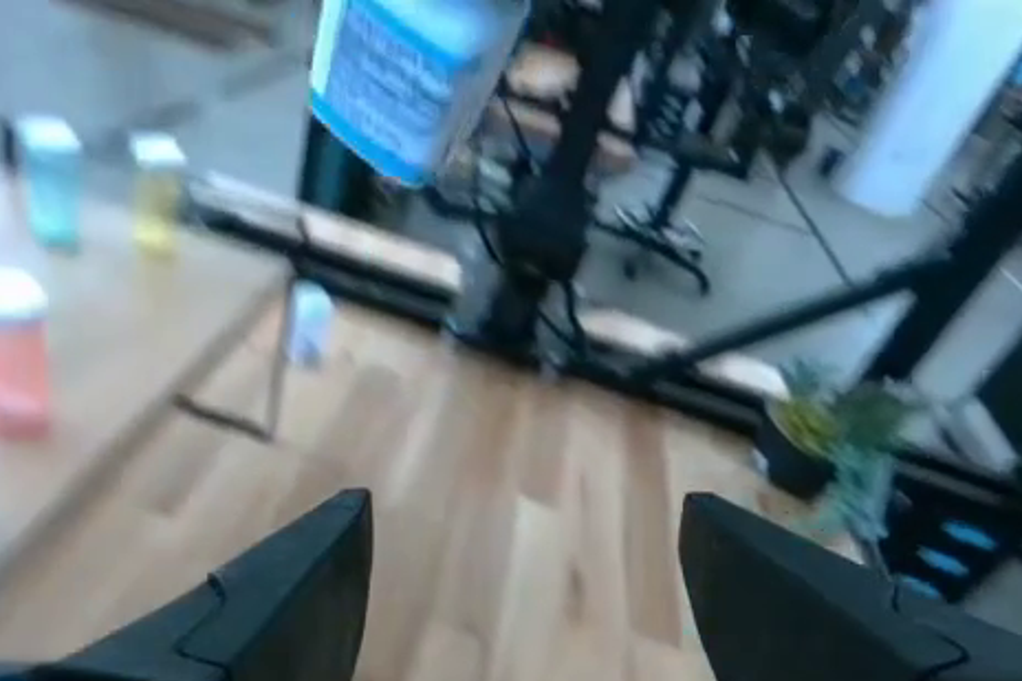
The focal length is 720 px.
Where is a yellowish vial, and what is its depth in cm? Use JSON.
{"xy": [159, 161], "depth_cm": 40.4}
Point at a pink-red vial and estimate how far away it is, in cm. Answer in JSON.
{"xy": [3, 296], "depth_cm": 26.4}
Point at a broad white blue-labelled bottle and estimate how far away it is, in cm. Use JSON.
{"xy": [410, 53], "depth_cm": 20.9}
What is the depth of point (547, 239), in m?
0.673
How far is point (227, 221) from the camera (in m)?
0.772
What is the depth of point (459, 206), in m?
2.703
